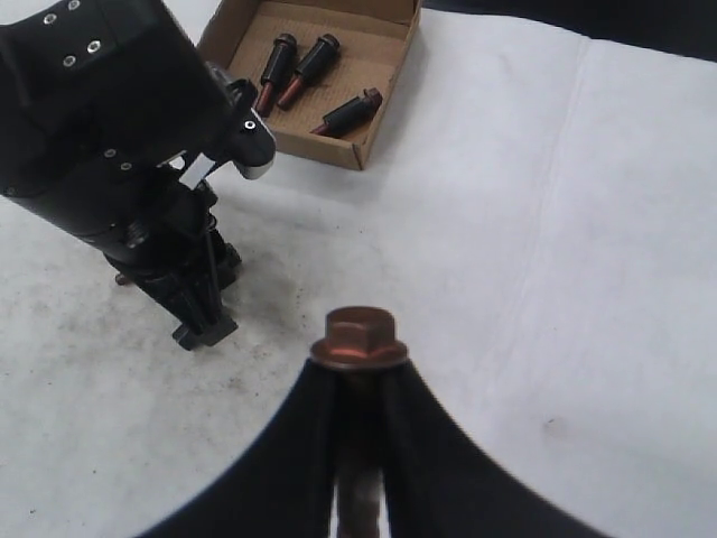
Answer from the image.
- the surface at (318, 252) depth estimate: 40.9 cm
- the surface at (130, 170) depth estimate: 24.2 cm
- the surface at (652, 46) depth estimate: 43.0 cm
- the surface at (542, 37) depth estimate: 44.2 cm
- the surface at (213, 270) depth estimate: 32.2 cm
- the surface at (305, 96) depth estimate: 45.7 cm
